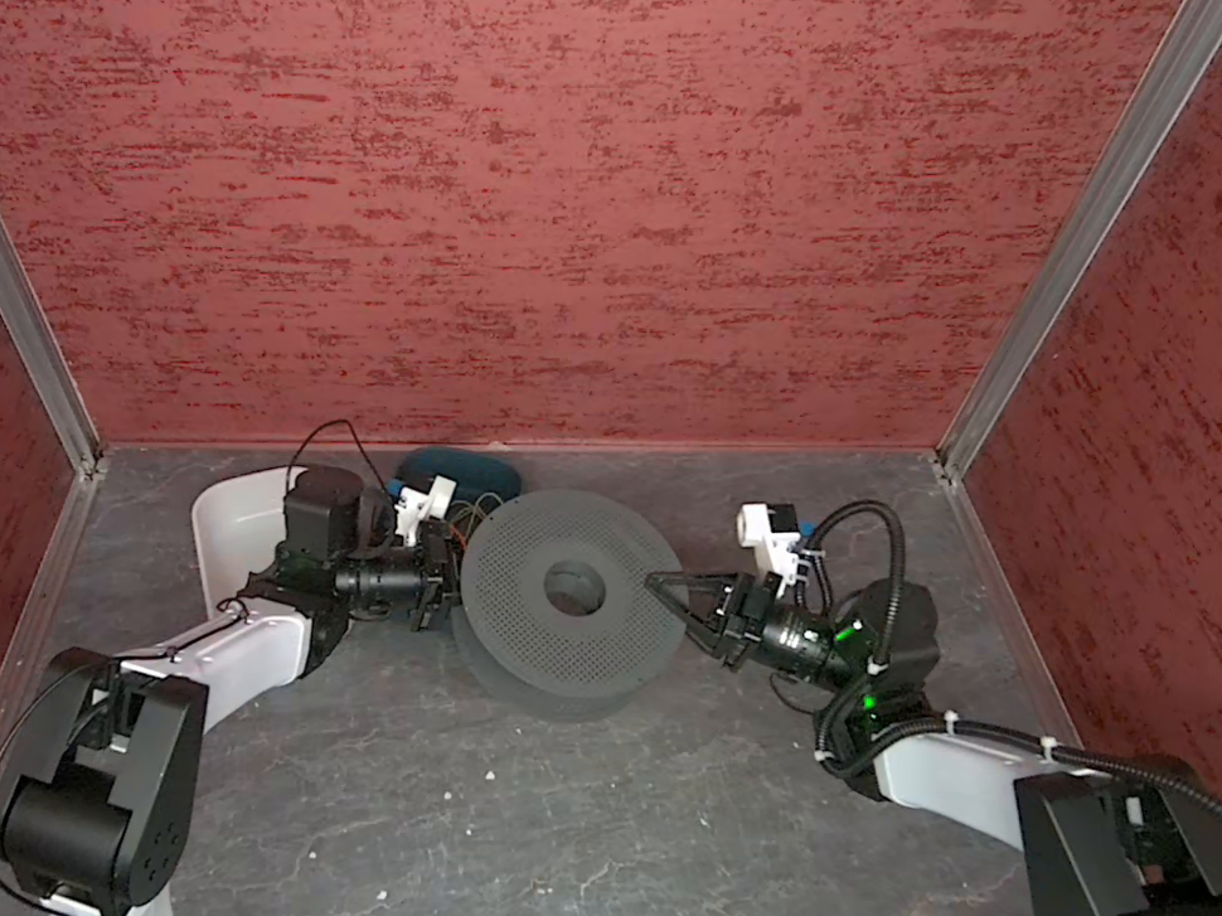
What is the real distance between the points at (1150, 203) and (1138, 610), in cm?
41.2
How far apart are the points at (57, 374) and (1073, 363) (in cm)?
121.9
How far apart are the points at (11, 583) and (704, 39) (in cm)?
97.1
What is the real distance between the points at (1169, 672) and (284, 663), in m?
0.854
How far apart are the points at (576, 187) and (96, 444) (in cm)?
74.0
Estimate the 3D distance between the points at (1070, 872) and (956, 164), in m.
0.762
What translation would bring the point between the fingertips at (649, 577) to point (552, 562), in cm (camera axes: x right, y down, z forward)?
-8.6, -1.3, -0.5
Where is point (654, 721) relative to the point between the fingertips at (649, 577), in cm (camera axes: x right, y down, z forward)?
4.0, 16.4, 18.6
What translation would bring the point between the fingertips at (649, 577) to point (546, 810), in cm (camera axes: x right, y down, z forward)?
-8.3, 24.2, 12.0
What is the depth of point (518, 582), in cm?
78.2
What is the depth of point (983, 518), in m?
1.226
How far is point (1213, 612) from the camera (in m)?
0.844
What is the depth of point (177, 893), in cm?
87.3
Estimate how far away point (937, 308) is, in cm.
109.3
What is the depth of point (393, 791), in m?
0.933
